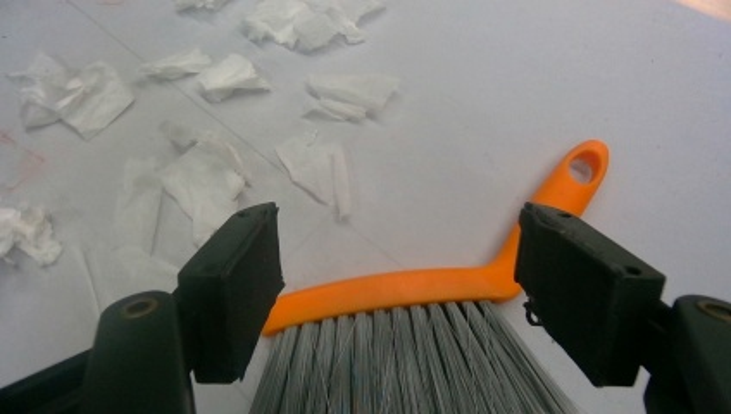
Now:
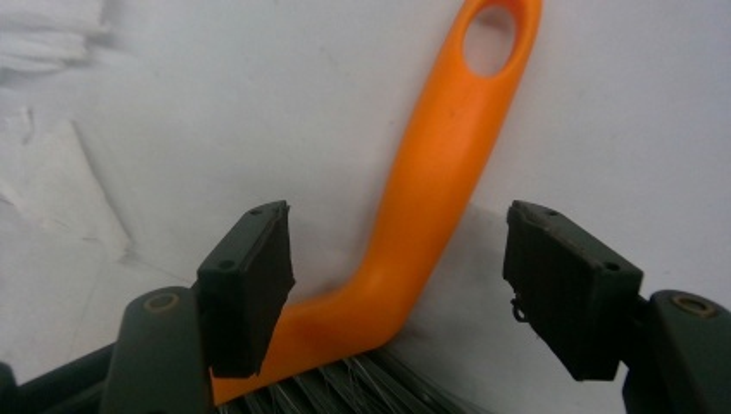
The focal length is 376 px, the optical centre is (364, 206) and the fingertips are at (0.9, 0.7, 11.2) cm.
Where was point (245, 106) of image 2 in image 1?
[437, 166]
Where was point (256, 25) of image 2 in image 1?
[453, 133]
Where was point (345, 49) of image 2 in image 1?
[498, 157]
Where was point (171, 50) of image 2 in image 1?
[404, 130]
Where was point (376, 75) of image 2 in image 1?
[513, 174]
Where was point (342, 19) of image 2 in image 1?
[499, 144]
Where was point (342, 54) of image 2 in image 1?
[496, 159]
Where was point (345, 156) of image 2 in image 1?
[488, 207]
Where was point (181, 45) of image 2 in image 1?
[410, 129]
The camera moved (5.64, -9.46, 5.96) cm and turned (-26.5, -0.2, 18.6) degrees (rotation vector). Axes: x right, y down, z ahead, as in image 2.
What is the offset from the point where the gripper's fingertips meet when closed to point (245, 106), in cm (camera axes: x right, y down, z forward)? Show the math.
In image 1: (437, 166)
Lens distortion: small
Corrected for the turn = (437, 166) rotated by (26.5, 0.2, -18.6) degrees = (401, -59)
Disparity in y = -59 − 106 = -165 px
Pixels from centre = -59 − 206 = -265 px
Depth = (focal length × move down − pixels from centre × move ahead) / disparity = (376 × (-9.46) − (-265) × 5.96) / (-165) = (-3556.96 − (-1579.4)) / (-165) = -1977.56 / (-165) = 12.0 cm
Right of the camera = (x − centre x) × depth / focal length = (245 − 364) × 12.0 / 376 = -3.8 cm
Down from the camera = (y − centre y) × depth / focal length = (106 − 206) × 12.0 / 376 = -3.2 cm
Offset = (right, down, depth) − fingertips = (-3.8, -3.2, 12.0) − (0.9, 0.7, 11.2) = (-4.7, -3.9, 0.8) cm
Between the fingers? no
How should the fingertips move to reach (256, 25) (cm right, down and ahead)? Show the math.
In image 1: (453, 133)
Lens distortion: small
Corrected for the turn = (453, 133) rotated by (26.5, 0.2, -18.6) degrees = (409, -114)
Disparity in x = 409 − 256 = 153 px
Pixels from centre = 409 − 364 = 45 px
Depth = (focal length × move right − pixels from centre × move ahead) / disparity = (376 × 5.64 − 45 × 5.96) / 153 = (2120.64 − 268.2) / 153 = 1852.44 / 153 = 12.1 cm
Right of the camera = (x − centre x) × depth / focal length = (256 − 364) × 12.1 / 376 = -3.5 cm
Down from the camera = (y − centre y) × depth / focal length = (25 − 206) × 12.1 / 376 = -5.8 cm
Offset = (right, down, depth) − fingertips = (-3.5, -5.8, 12.1) − (0.9, 0.7, 11.2) = (-4.4, -6.5, 0.9) cm
Between the fingers? no
